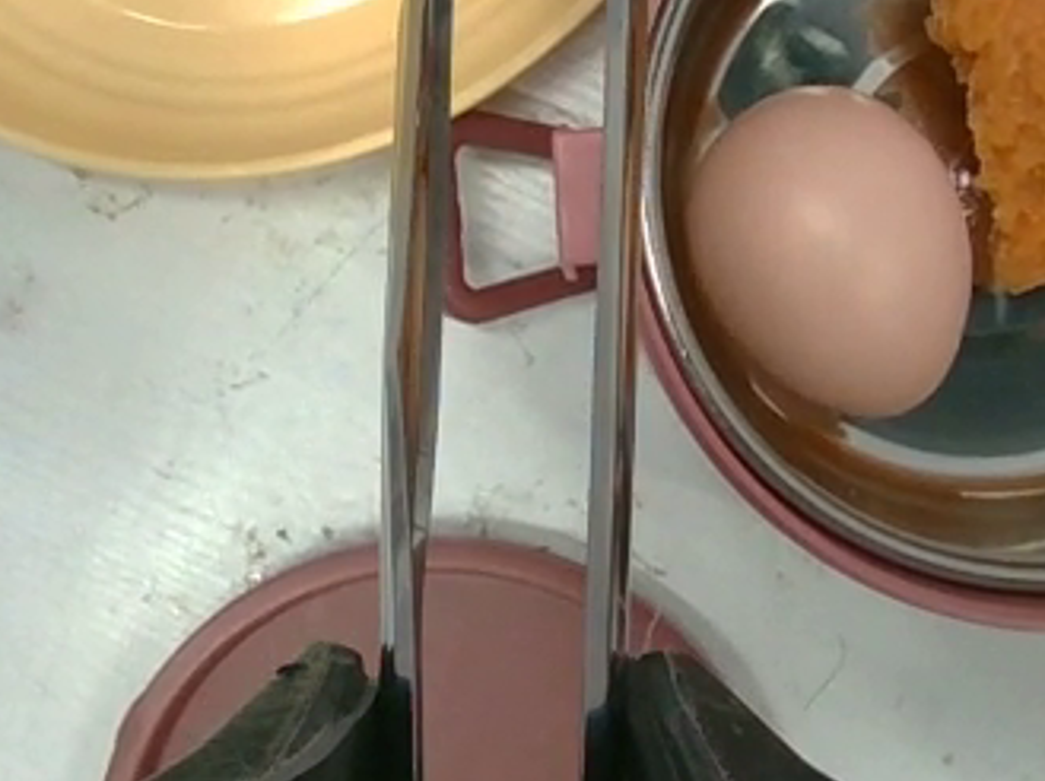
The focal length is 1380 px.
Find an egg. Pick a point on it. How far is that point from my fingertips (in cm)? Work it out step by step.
Where the fingertips would meet: pixel (492, 656), depth ≈ 14.9 cm
Egg: pixel (824, 226), depth ≈ 23.0 cm
Ahead = object depth - fingertip depth = 23.0 - 14.9 = 8.1 cm
Right of the fingertips ≈ 5.4 cm
Down from the fingertips ≈ -6.2 cm
Total distance = √(ahead² + right² + down²) = √(8.1² + 5.4² + (-6.2)²) = 11.5 cm
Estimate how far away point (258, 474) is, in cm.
28.7
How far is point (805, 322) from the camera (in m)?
0.24
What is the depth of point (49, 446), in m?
0.29
